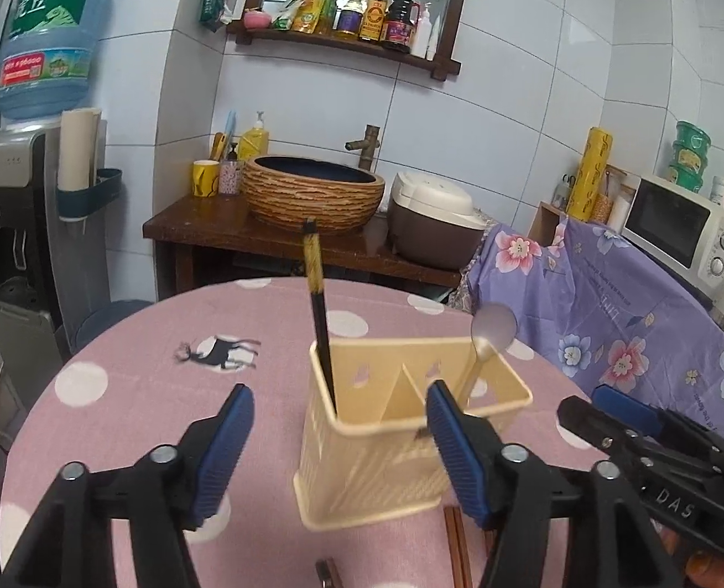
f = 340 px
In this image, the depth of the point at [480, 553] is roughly 22.7cm.
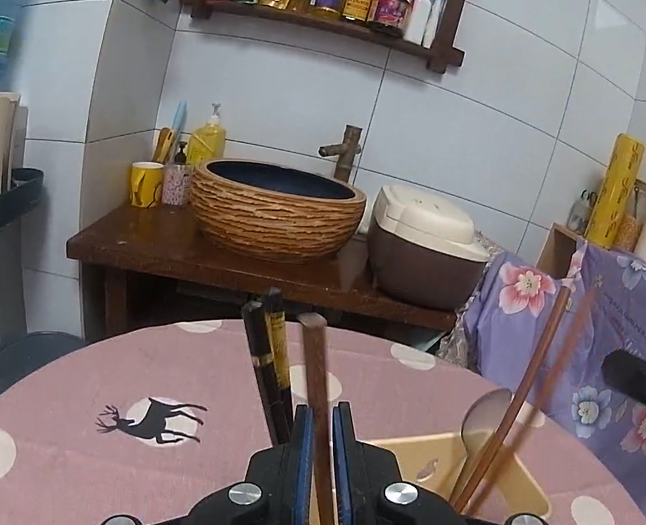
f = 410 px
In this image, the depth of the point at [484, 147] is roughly 112.1cm.
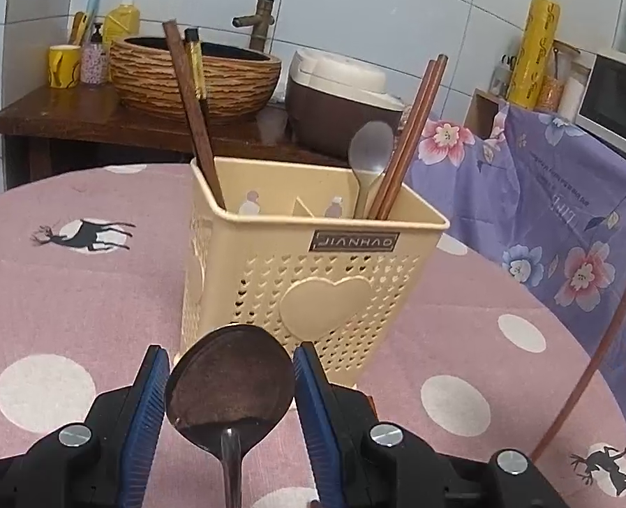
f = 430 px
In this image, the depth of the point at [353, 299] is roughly 24.4cm.
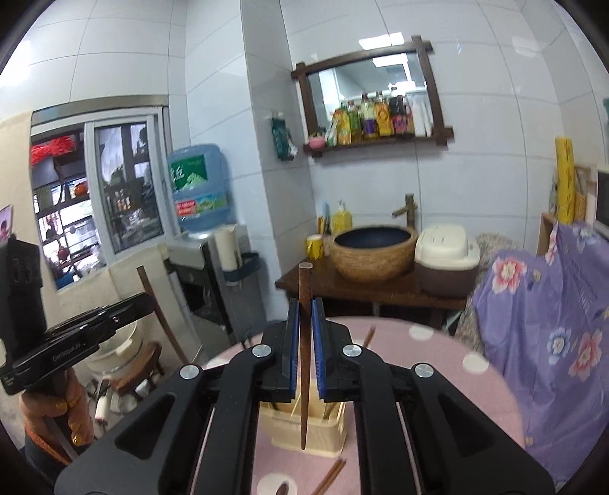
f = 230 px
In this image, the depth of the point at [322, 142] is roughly 109.6cm.
